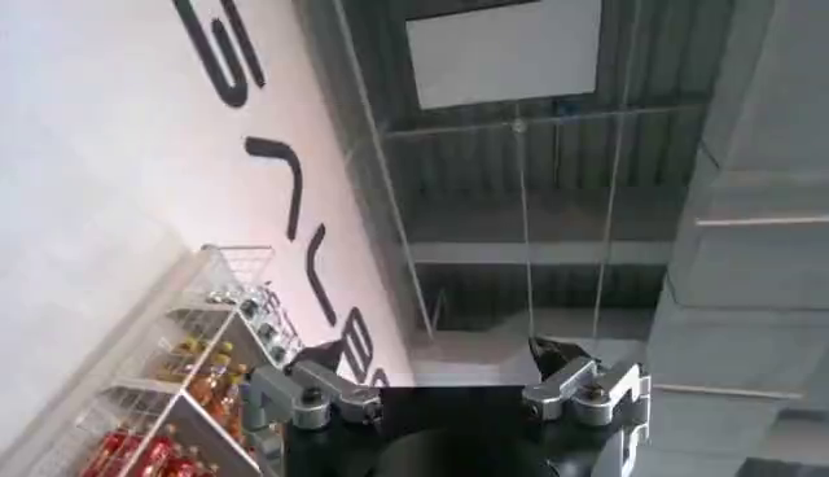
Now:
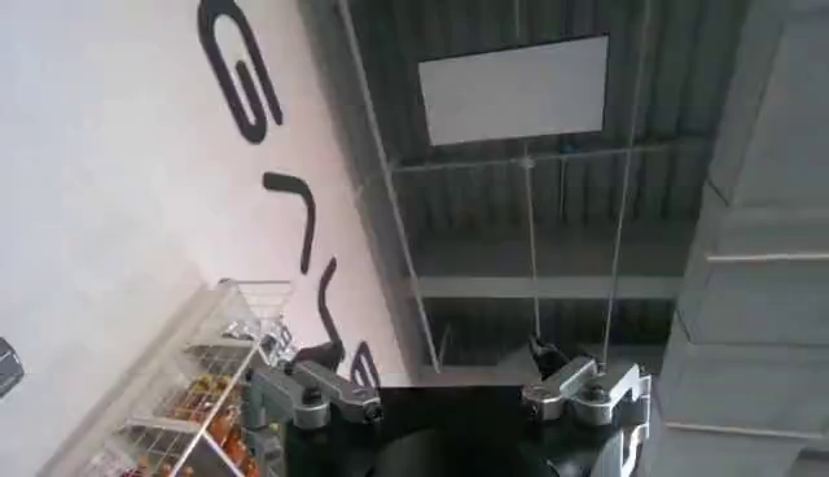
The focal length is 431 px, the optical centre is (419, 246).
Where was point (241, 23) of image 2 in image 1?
out of view
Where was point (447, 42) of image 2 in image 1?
out of view
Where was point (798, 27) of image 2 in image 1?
out of view
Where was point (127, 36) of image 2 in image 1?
out of view
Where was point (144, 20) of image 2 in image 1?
out of view
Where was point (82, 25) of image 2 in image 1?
out of view
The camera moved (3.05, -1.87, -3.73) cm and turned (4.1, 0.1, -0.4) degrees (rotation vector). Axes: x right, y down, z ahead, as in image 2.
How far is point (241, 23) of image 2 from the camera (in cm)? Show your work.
In image 1: out of view, so can't triangulate
Depth by eye ~ 178.6 cm
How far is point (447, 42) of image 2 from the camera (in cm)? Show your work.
In image 1: out of view, so can't triangulate
Depth by eye ~ 303.0 cm
